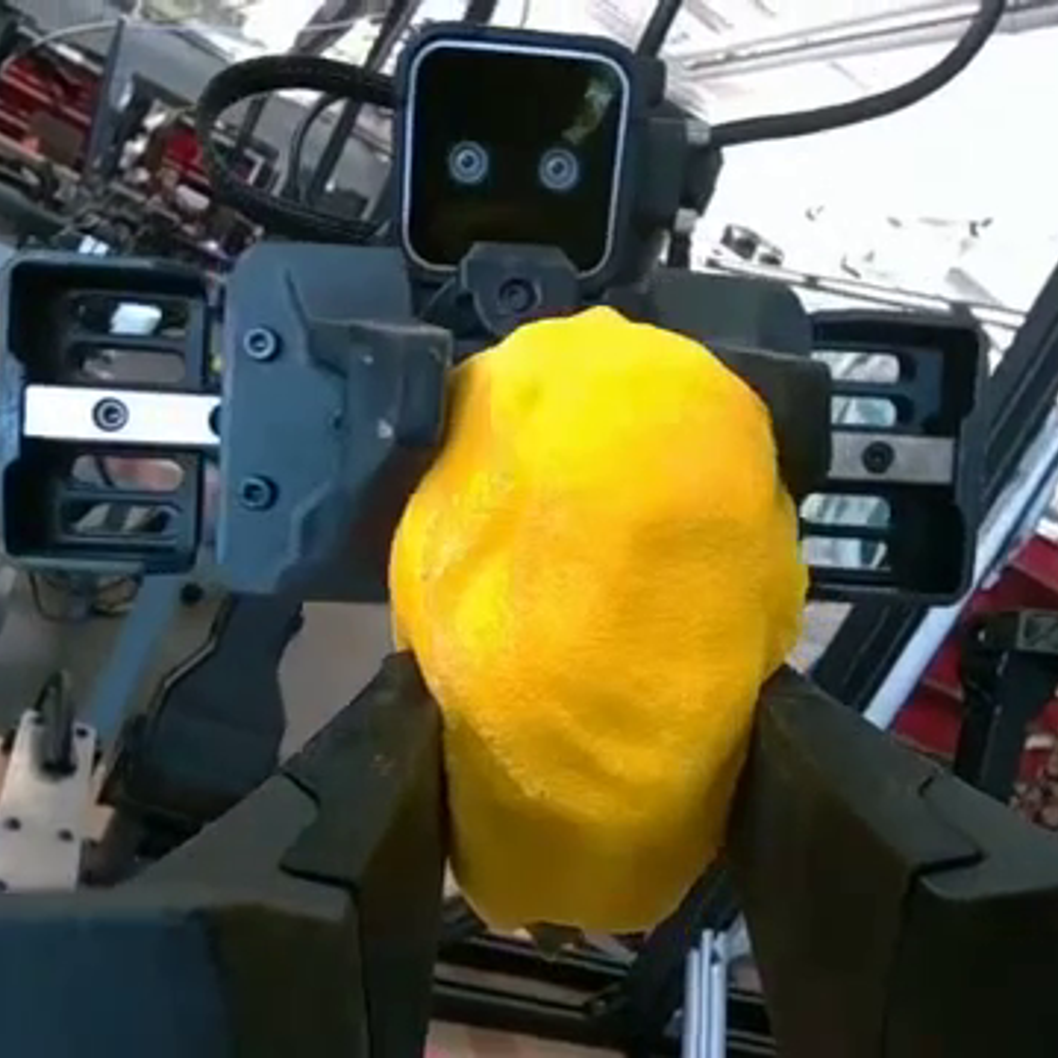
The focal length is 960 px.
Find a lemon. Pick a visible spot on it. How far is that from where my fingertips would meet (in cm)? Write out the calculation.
Where the fingertips would meet: pixel (585, 703), depth ~ 11.0 cm
Lemon: pixel (595, 618), depth ~ 8.6 cm
Ahead = object depth - fingertip depth = 8.6 - 11.0 = -2.4 cm
Right of the fingertips ~ -0.1 cm
Down from the fingertips ~ -1.2 cm
Distance = sqrt(ahead**2 + right**2 + down**2) = sqrt((-2.4)**2 + (-0.1)**2 + (-1.2)**2) = 2.7 cm
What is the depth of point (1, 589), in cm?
241.6
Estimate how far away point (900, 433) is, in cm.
18.7
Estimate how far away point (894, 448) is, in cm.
18.6
